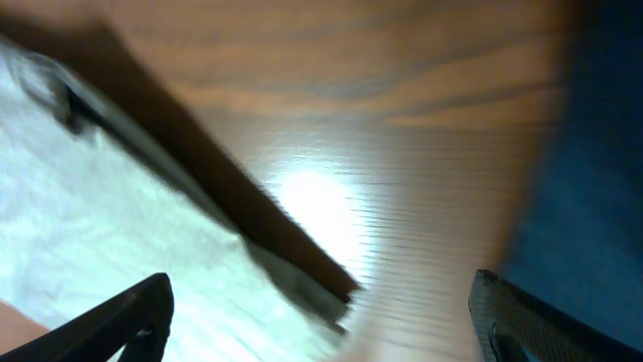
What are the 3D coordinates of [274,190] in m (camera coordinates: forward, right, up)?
(0.221, -0.030, -0.007)

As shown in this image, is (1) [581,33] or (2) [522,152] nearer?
(1) [581,33]

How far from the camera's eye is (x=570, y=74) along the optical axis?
0.153m

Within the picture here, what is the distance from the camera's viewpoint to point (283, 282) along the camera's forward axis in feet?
0.792

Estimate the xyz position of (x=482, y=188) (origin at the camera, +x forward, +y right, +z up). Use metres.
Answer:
(0.182, 0.092, -0.005)

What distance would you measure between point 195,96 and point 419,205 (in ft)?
0.520

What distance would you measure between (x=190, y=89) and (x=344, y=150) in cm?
10.8

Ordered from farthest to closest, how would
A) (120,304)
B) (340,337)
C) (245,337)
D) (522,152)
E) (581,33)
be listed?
(245,337)
(340,337)
(522,152)
(581,33)
(120,304)

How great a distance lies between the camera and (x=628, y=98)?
0.149 meters

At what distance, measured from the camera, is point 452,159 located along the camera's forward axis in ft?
0.594

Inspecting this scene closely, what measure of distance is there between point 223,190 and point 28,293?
30.3cm

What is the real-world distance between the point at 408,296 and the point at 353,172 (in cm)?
9.5

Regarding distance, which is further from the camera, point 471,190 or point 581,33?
point 471,190

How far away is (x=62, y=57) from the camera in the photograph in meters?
0.232

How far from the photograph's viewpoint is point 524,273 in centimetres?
19.2

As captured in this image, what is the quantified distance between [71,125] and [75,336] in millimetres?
248

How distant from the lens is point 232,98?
0.205 metres

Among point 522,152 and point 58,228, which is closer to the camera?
point 522,152

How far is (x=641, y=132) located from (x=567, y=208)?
0.154 feet

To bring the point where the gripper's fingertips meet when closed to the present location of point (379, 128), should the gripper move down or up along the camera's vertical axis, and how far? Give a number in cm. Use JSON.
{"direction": "up", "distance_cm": 6.4}

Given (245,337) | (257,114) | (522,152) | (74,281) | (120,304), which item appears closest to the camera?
(120,304)

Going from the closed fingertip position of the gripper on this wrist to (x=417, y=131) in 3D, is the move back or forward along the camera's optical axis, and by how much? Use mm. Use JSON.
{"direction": "forward", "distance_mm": 87}

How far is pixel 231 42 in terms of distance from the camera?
19.3 centimetres

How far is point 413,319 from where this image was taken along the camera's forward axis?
22.6 centimetres

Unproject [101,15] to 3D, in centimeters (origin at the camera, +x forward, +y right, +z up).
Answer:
(21.0, -14.1, 10.7)

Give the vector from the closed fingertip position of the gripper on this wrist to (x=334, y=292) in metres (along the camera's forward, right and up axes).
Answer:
(0.143, 0.011, -0.047)

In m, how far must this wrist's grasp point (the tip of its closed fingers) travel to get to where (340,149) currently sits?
0.117
